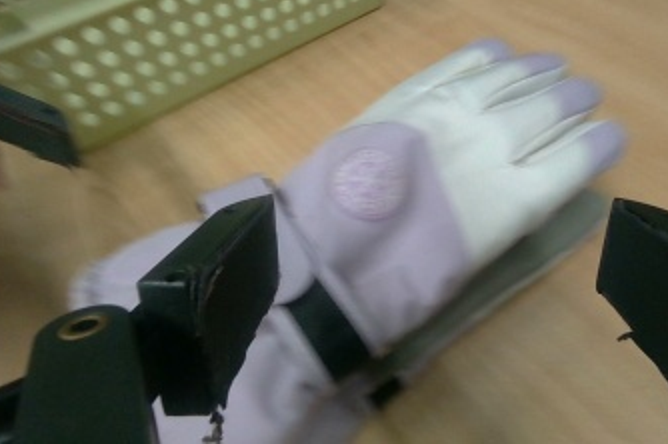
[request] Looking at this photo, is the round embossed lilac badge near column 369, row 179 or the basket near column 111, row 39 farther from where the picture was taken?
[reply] The basket
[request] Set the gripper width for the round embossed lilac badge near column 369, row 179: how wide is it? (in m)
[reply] About 0.03 m
